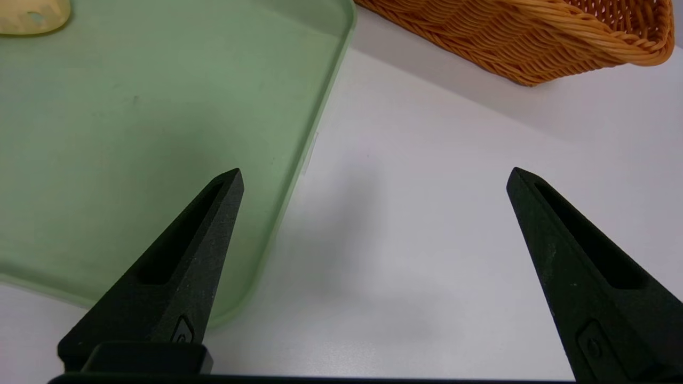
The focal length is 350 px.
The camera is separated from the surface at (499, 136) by 28.3cm.
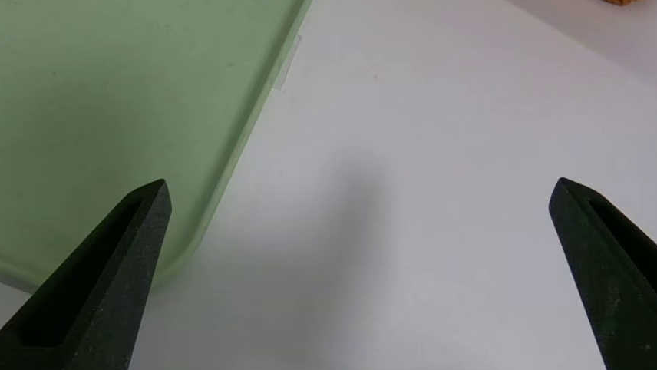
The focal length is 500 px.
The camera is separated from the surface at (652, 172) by 27.4cm.
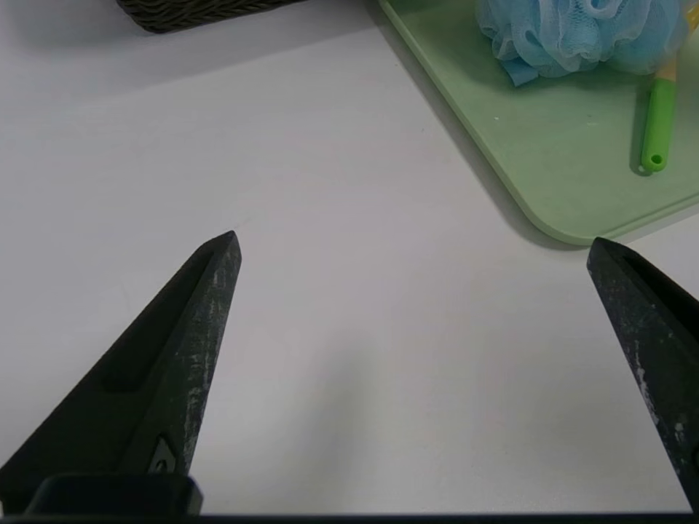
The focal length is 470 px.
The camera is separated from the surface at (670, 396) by 8.4cm.
